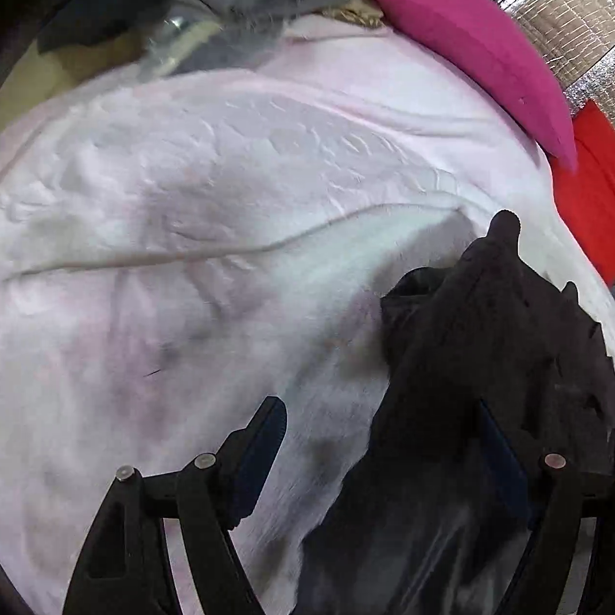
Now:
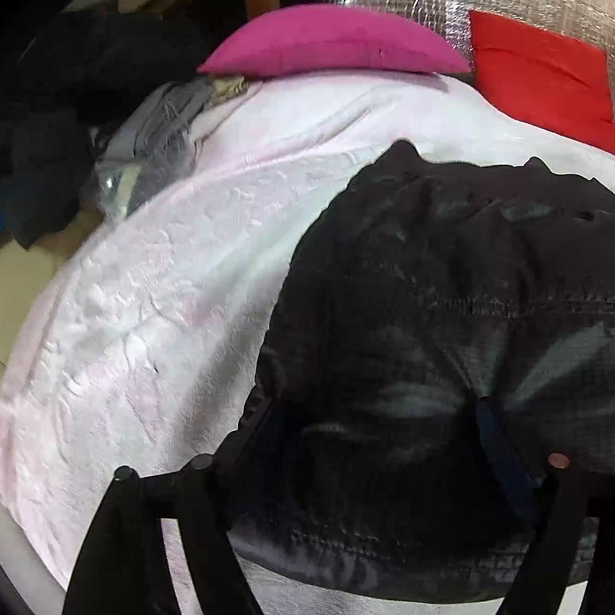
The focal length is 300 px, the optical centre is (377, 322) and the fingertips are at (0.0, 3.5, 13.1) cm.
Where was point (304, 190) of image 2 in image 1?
[393, 195]
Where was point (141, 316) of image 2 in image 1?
[146, 242]
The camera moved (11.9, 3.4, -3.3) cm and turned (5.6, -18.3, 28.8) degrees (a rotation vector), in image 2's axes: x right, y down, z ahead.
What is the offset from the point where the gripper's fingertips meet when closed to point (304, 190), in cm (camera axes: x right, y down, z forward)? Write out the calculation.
Same point in image 1: (393, 195)
Lens distortion: noticeable, but triangulation still works here
With the camera's turn undone = (393, 195) rotated by (-5.6, 18.3, -28.8) degrees = (429, 208)
Shift in x = 429 - 304 = 125 px
Pixels from centre = 429 - 377 = 52 px
Depth = (focal length · move right - pixels from centre · move ahead) / shift = (300 · 11.9 - 52 · (-3.3)) / 125 = (3570 - (-171.6)) / 125 = 3741.6 / 125 = 29.9 cm
Right of the camera ≈ -8.0 cm
Down from the camera ≈ -14.4 cm
From the fingertips = (right, down, depth) - fingertips = (-8.0, -14.4, 29.9) - (0.0, 3.5, 13.1) = (-8.0, -17.9, 16.8) cm
Between the fingers? no
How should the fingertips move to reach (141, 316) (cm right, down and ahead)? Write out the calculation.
Same point in image 1: (146, 242)
Lens distortion: too large to triangulate
Estimated depth ≈ 20.8 cm
Right of the camera ≈ -21.2 cm
Down from the camera ≈ -0.5 cm
From the fingertips = (right, down, depth) - fingertips = (-21.2, -0.5, 20.8) - (0.0, 3.5, 13.1) = (-21.2, -4.0, 7.7) cm
Between the fingers? no
